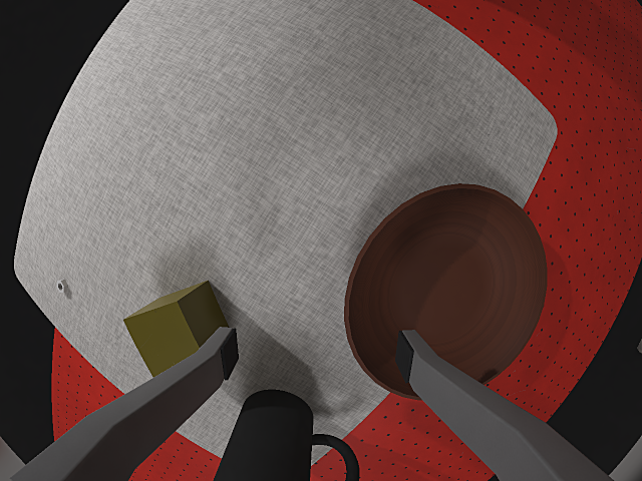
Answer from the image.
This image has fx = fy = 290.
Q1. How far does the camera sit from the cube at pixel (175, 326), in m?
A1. around 0.161 m

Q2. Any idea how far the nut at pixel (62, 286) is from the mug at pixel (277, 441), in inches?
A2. around 10.0 in

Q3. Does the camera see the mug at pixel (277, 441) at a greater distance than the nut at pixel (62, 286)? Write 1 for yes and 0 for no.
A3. 0

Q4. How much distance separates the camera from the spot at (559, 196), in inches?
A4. around 7.8 in

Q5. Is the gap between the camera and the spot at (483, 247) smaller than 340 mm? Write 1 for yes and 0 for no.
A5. 1

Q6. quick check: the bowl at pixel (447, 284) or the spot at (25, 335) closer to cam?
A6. the bowl at pixel (447, 284)

